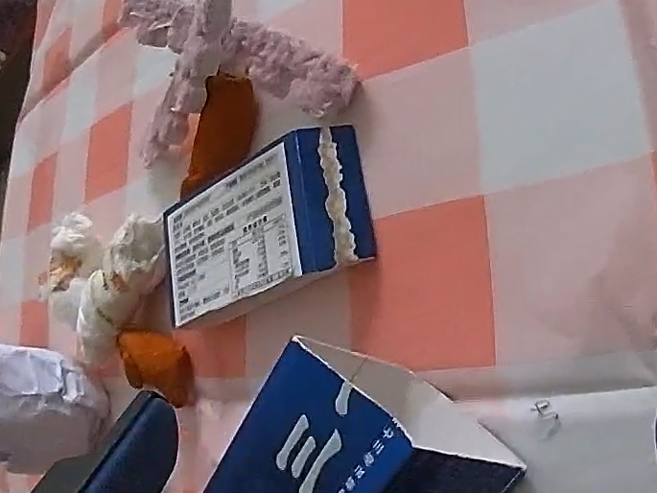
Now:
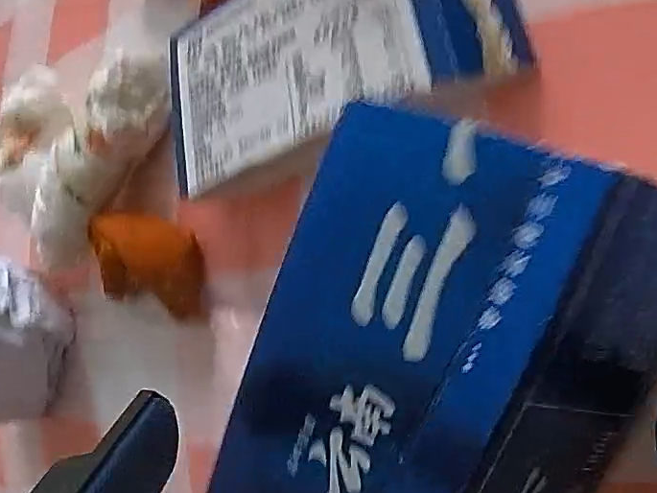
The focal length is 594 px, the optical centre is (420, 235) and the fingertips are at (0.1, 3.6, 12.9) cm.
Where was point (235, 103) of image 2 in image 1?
[201, 269]
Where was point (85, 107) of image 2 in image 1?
[110, 255]
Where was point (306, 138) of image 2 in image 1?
[238, 297]
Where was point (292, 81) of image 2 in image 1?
[231, 259]
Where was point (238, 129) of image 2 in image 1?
[202, 288]
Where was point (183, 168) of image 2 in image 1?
[173, 307]
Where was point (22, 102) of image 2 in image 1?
[67, 241]
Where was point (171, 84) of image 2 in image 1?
[165, 246]
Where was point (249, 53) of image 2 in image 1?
[208, 235]
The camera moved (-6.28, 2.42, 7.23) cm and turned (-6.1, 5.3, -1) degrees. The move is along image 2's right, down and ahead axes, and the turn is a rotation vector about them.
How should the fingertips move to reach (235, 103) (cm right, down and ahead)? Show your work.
In image 1: (201, 269)
Lens distortion: too large to triangulate
Estimated depth ≈ 15.5 cm
Right of the camera ≈ -5.1 cm
Down from the camera ≈ -3.7 cm
From the fingertips = (right, down, depth) − fingertips = (-5.1, -3.7, 15.5) − (0.1, 3.6, 12.9) = (-5.2, -7.3, 2.6) cm
Would the fingertips close on that exact spot? no
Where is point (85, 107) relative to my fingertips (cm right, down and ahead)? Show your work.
In image 1: (110, 255)
Lens distortion: too large to triangulate
Estimated depth ≈ 17.7 cm
Right of the camera ≈ -11.5 cm
Down from the camera ≈ -4.4 cm
From the fingertips = (right, down, depth) − fingertips = (-11.5, -4.4, 17.7) − (0.1, 3.6, 12.9) = (-11.6, -8.0, 4.8) cm
Would the fingertips close on that exact spot? no
